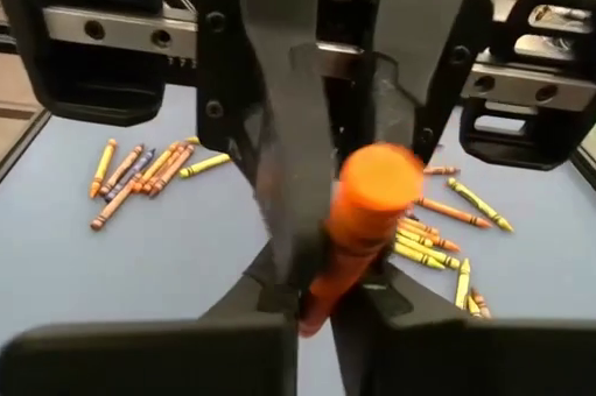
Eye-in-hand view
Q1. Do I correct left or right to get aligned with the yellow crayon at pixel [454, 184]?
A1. right

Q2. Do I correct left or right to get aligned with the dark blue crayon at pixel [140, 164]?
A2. left

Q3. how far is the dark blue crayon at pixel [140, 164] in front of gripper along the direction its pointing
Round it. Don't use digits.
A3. thirty-two centimetres

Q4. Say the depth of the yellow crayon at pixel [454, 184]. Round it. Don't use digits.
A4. forty-seven centimetres

